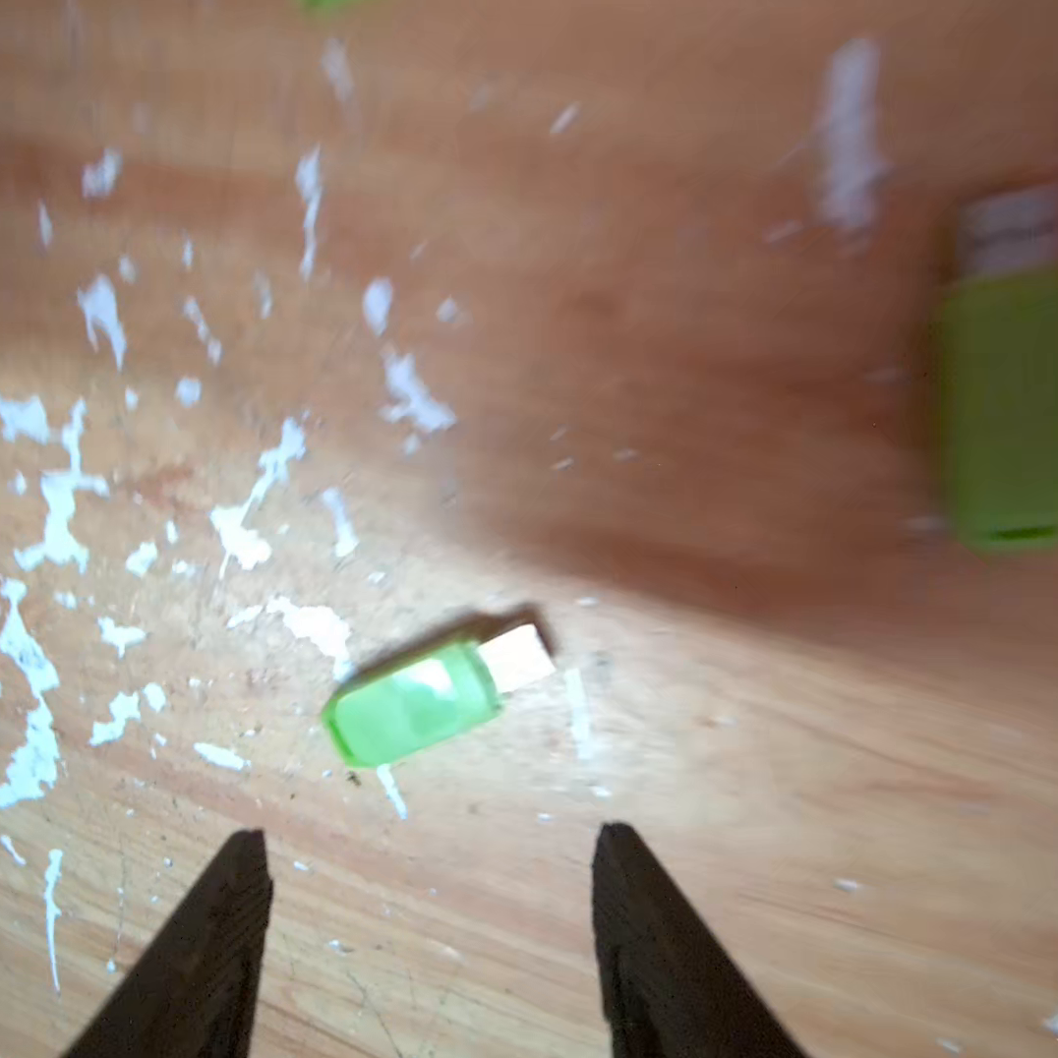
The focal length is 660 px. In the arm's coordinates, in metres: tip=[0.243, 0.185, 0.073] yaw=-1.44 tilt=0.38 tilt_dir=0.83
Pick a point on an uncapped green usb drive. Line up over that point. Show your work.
Uncapped green usb drive: pixel (416, 704)
Where the gripper would land: (504, 678)
Offset right in the picture ~ -0.020 m
Offset up in the picture ~ -0.005 m
Picture right, in the arm's axes = (cos(yaw), sin(yaw)) = (cos(-1.44), sin(-1.44)) = (0.130, -0.991)
Picture up, in the arm's axes = (-sin(yaw), cos(yaw)) = (0.991, 0.130)
Move = offset right * picture right + offset up * picture up = -0.020 * (0.130, -0.991) + (-0.005) * (0.991, 0.130) = (-0.008, 0.019) m
Goal = tip + move = (0.243, 0.185) + (-0.008, 0.019) = (0.235, 0.204) m
Length of the move = sqrt((-0.008)**2 + 0.019**2) = 0.021 m
Lined up to begin with (within 0.02 m)? 0.021 >= 0.02, so no
